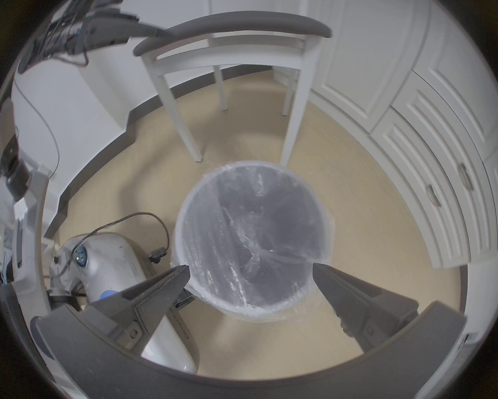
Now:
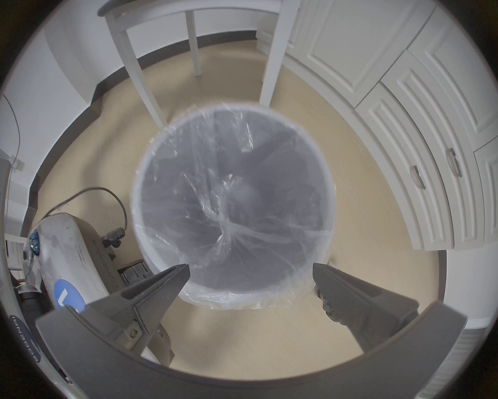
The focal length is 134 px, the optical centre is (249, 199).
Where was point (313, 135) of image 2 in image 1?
[332, 164]
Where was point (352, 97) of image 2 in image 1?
[367, 122]
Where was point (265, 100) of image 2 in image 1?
[290, 142]
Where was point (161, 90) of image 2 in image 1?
[193, 123]
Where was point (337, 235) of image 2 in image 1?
[356, 258]
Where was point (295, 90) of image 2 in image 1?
[313, 119]
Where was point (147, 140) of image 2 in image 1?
[184, 170]
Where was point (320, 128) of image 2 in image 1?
[338, 157]
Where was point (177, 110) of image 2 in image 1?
[209, 143]
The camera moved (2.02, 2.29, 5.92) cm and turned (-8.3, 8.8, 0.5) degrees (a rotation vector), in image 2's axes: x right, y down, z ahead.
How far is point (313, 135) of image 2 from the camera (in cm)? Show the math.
In image 1: (332, 164)
Lens distortion: too large to triangulate
Depth by eye ~ 46.5 cm
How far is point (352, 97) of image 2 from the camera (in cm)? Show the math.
In image 1: (367, 122)
Lens distortion: too large to triangulate
Depth by eye ~ 40.5 cm
